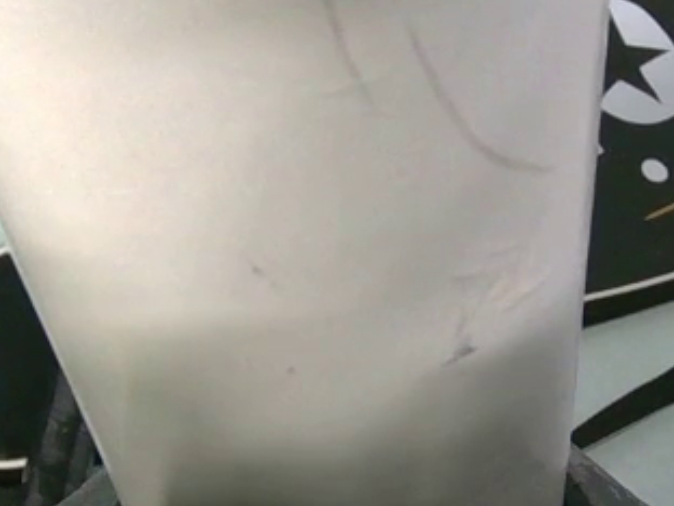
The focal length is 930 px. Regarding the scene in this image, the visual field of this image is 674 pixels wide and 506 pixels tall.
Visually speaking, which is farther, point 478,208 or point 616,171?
point 616,171

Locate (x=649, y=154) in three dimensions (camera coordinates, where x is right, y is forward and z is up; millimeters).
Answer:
(184, 549, 57)

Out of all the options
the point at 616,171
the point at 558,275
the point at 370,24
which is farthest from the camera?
the point at 616,171

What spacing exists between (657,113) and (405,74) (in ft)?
1.784

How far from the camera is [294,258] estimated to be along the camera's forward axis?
6.9 centimetres

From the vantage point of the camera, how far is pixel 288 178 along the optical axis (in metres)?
0.066

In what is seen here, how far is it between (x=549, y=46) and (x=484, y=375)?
0.028 meters

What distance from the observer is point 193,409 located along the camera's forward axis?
7.9 cm

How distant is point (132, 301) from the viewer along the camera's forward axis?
0.073 m

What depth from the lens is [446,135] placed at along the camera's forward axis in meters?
0.067

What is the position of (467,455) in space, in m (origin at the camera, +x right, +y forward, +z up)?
(0.012, 0.084, -0.019)

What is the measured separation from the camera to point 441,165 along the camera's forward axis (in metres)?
0.068

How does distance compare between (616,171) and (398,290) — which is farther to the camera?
(616,171)

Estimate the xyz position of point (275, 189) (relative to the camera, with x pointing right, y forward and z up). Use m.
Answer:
(-0.004, 0.066, 0.004)

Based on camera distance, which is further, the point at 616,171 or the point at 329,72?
the point at 616,171

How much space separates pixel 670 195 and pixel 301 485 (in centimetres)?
49.4

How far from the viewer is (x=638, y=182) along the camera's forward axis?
1.756 feet

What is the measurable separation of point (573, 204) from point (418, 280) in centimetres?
1.8

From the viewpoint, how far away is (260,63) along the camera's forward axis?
61 mm

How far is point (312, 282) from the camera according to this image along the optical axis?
0.070 metres

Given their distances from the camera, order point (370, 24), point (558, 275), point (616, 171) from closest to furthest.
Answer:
point (370, 24) < point (558, 275) < point (616, 171)

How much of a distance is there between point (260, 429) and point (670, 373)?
1.447 ft

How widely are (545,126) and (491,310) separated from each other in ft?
0.051
